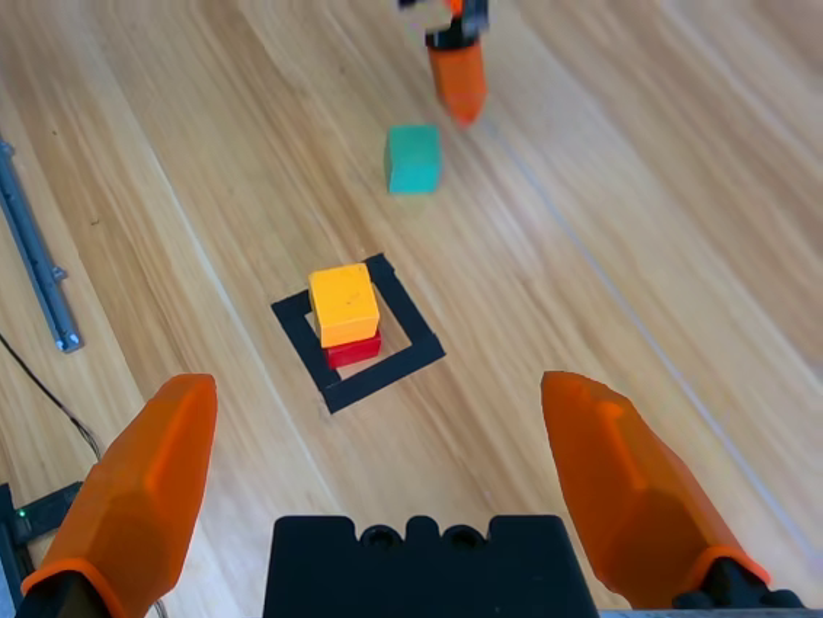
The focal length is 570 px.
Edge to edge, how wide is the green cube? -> 4.6 centimeters
